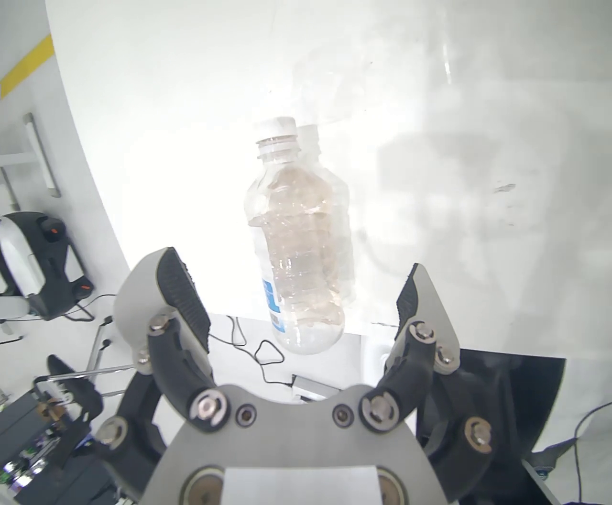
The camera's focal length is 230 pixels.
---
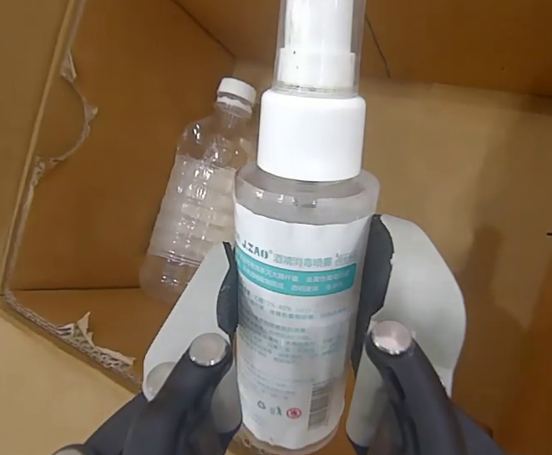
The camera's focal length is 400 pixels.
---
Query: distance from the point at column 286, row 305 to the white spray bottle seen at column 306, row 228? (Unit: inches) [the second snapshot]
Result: ~0.9 in
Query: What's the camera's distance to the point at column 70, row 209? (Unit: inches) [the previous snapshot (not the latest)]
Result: ~51.3 in
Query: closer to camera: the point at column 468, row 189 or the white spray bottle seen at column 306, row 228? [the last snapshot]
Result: the white spray bottle seen at column 306, row 228
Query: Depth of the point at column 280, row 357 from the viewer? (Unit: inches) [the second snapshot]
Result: ~4.5 in
